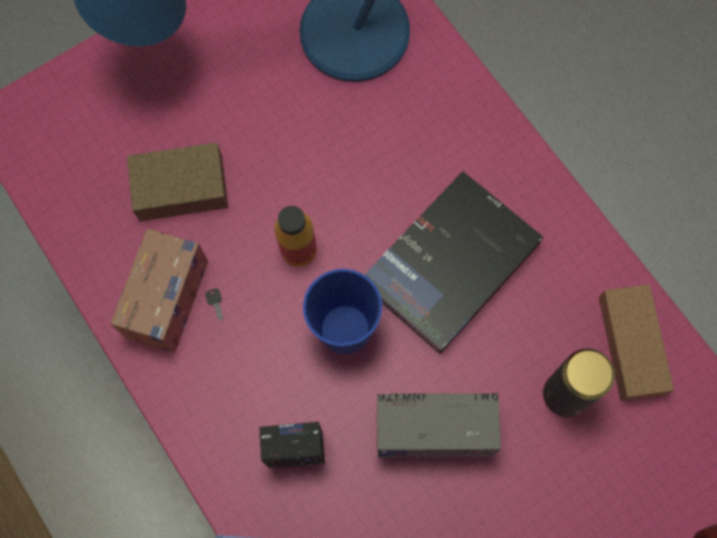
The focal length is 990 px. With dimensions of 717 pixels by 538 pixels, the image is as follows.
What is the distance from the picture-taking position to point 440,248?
45.38 inches

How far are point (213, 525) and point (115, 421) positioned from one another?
0.787 m

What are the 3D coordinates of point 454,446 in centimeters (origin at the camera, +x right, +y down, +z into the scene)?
(10.0, 18.6, 103.5)

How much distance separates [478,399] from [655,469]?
228 millimetres

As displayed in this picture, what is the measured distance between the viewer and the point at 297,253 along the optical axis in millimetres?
1128

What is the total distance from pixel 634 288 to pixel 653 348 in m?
0.071

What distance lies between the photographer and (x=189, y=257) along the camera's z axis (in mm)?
1109

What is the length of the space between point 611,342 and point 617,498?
17.4 centimetres

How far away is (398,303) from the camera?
3.723ft

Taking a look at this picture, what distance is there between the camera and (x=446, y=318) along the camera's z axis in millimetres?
1128

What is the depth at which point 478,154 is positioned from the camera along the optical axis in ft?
3.988

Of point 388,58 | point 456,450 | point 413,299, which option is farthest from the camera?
point 388,58

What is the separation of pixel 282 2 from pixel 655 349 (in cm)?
63.7

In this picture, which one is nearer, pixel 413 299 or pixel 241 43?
pixel 413 299

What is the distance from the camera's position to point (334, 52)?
1.239m

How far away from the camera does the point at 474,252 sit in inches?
45.30

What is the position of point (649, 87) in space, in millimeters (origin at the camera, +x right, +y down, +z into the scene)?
(590, -367, 2002)

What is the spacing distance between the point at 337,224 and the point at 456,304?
177 mm

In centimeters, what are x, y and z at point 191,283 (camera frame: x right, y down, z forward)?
(-19.2, 1.6, 112.9)

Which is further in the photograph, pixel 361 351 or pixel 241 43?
pixel 241 43

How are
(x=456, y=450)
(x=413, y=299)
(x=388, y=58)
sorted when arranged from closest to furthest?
(x=456, y=450) < (x=413, y=299) < (x=388, y=58)

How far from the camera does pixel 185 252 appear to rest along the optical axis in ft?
3.644
